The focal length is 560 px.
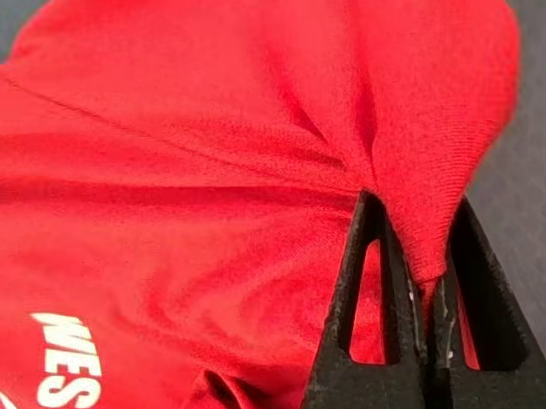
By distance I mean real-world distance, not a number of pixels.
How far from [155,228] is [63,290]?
5.5 centimetres

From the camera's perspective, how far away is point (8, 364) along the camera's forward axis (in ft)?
0.838

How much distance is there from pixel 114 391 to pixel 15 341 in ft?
0.157

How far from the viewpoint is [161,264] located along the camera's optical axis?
213 millimetres

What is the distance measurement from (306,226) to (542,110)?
9.0 cm

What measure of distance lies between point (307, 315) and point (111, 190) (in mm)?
87

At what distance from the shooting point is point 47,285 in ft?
0.789

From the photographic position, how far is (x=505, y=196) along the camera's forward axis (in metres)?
0.189

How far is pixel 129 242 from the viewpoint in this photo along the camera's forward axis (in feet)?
0.721

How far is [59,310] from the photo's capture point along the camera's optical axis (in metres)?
0.240

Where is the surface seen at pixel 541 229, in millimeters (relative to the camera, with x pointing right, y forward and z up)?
(93, 185, -9)

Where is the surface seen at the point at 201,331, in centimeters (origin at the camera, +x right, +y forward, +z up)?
(-2.5, 20.7, -4.6)

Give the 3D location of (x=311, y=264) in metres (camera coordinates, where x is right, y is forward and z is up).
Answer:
(0.013, 0.187, -0.020)

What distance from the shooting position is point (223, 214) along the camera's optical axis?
20.1cm

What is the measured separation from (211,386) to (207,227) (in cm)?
6.1

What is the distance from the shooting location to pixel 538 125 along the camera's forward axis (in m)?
0.183

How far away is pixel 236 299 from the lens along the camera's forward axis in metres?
0.199
